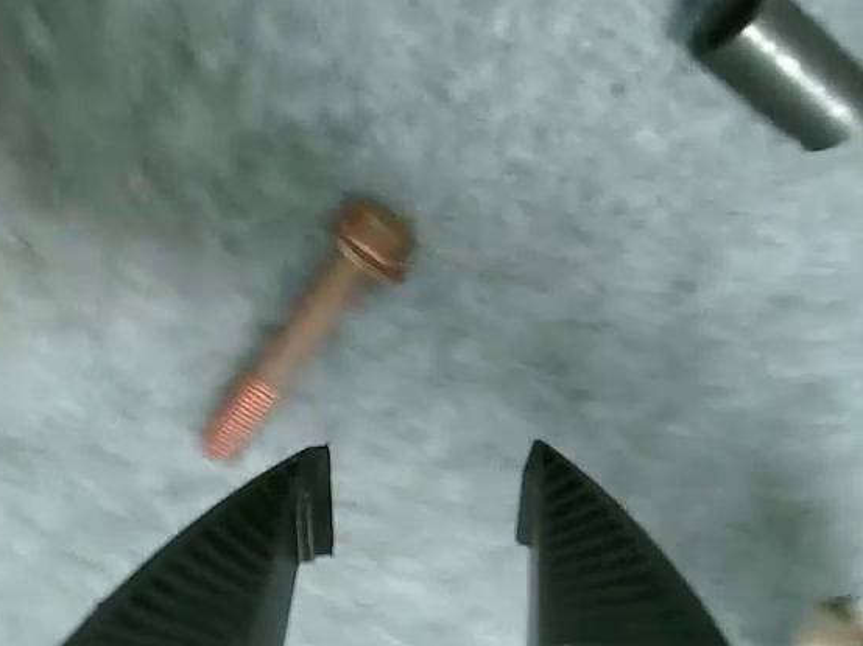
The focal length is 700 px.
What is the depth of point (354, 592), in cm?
20.4
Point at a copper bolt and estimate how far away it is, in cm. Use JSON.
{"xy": [307, 324], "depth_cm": 16.7}
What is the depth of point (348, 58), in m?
0.144
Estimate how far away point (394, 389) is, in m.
0.177
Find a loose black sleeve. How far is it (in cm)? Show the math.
Position in the image: (782, 59)
Opposite edges: (717, 3), (855, 131)
Apparent size = √((855 - 717)² + (131 - 3)²) = 188 px
Physical size ≈ 3.7 cm
Depth = focal length × physical size / apparent size = 700 × 3.7 / 188 = 13.8 cm
